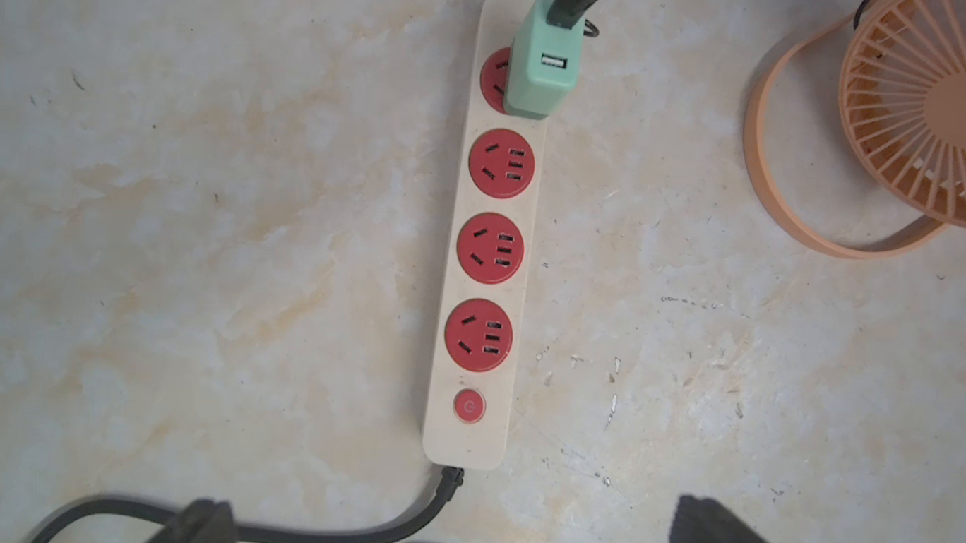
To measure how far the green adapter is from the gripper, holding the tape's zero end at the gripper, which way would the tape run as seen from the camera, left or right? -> Right
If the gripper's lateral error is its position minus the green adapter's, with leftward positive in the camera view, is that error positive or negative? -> Positive
